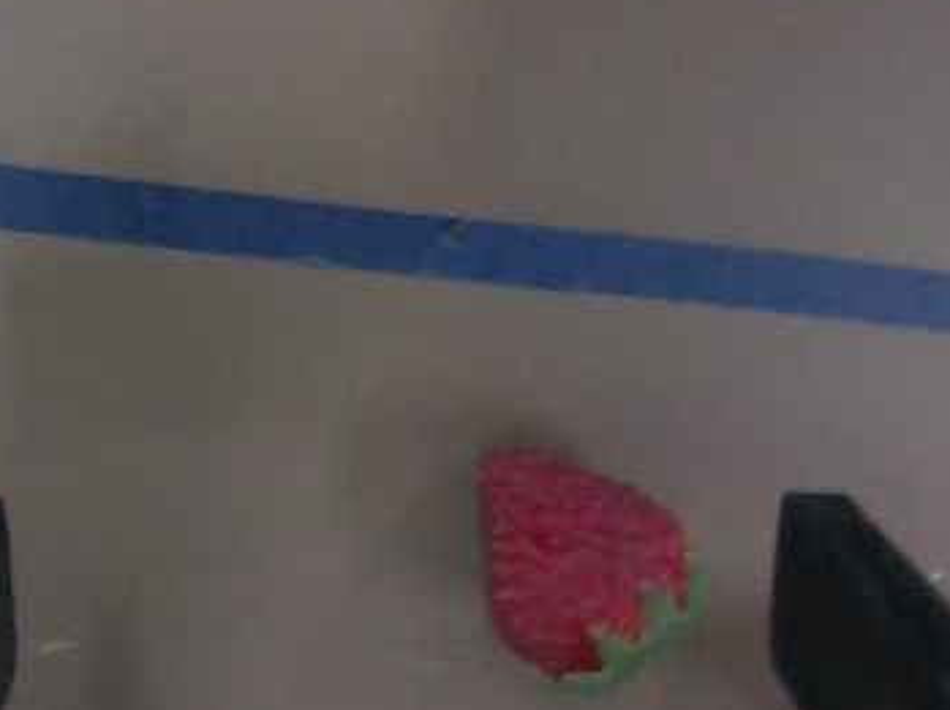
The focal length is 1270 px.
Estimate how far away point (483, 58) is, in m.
0.186
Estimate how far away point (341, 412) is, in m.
0.198
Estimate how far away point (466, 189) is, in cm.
19.1
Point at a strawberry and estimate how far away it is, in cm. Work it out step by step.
Position in the image: (592, 580)
Edges: (583, 471), (605, 687)
Size in pixels = sqrt((605 - 583)**2 + (687 - 471)**2) = 217 px
Physical size ~ 3.1 cm
Depth = focal length * physical size / size in pixels = 1270 * 3.1 / 217 = 18.1 cm
